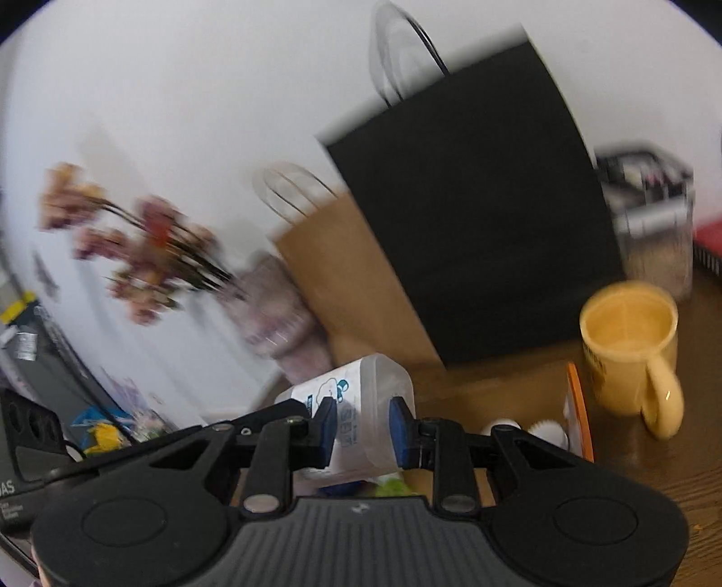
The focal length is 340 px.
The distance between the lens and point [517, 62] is 19.7 centimeters.
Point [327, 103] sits 38.3 centimeters from the camera.
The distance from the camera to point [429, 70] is 31.1 centimeters.
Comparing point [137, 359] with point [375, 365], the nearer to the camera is point [375, 365].
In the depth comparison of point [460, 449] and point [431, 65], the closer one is point [460, 449].
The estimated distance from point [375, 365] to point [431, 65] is 37.0 centimeters.
